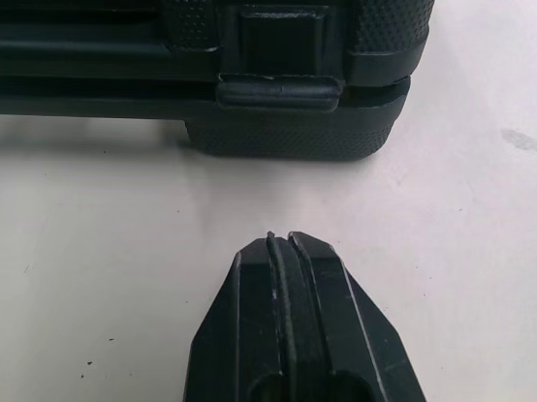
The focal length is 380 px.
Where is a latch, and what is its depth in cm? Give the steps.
Location: (278, 89)
Endpoints: (222, 55), (341, 59)
Apparent size = √((341 − 222)² + (59 − 55)²) = 119 px
Real size ≈ 2.7 cm
Depth = focal length × real size ÷ apparent size = 380 × 2.7 ÷ 119 = 8.6 cm
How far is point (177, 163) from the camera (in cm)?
12.7
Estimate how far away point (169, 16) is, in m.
0.078
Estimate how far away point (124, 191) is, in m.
0.123
